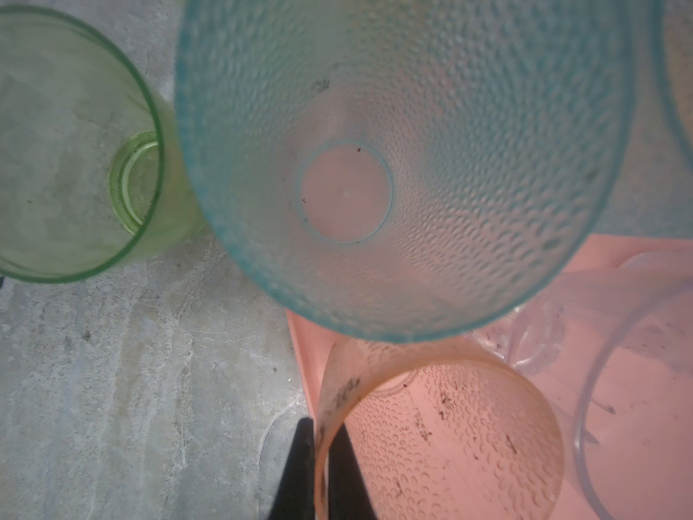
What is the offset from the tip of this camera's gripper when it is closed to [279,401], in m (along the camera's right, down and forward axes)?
(-0.034, 0.028, 0.081)

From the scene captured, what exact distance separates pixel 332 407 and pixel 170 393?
0.136 m

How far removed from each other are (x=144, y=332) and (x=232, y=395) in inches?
2.46

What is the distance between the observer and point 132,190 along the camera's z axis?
152 mm

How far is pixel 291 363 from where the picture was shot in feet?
0.569

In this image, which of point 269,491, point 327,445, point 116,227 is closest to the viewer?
point 327,445

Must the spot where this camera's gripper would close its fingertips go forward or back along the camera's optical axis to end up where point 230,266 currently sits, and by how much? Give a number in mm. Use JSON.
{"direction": "forward", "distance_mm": 71}

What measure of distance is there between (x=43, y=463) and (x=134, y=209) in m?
0.158

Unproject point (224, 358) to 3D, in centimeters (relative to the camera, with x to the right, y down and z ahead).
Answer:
(-7.3, 5.5, 16.8)

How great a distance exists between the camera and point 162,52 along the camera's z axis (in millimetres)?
151

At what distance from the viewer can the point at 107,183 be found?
153 mm

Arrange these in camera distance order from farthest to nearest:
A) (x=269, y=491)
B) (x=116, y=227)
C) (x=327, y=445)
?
1. (x=269, y=491)
2. (x=116, y=227)
3. (x=327, y=445)

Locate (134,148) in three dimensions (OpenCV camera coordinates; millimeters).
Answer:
(-114, -56, 150)

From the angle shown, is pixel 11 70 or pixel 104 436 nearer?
pixel 11 70

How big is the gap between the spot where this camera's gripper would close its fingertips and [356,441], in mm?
58

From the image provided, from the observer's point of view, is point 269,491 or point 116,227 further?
point 269,491

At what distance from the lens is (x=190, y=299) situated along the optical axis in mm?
163

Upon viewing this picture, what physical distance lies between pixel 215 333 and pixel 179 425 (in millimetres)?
59

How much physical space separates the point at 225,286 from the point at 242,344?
0.111 ft

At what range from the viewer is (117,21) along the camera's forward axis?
0.148 meters

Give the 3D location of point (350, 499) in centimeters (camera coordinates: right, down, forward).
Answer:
(0.1, 4.8, 6.1)

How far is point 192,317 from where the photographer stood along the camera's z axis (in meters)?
0.164

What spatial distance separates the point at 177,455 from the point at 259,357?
0.078 m

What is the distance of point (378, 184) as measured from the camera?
0.162 meters

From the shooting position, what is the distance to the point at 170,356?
165mm

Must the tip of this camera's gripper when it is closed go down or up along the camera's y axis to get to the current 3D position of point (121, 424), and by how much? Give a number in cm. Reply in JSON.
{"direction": "down", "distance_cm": 4.0}

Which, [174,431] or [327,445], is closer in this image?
[327,445]
